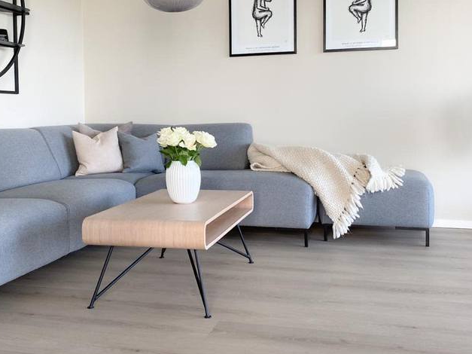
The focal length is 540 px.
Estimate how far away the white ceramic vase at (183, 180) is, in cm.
277.7
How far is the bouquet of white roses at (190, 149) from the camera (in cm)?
278.1
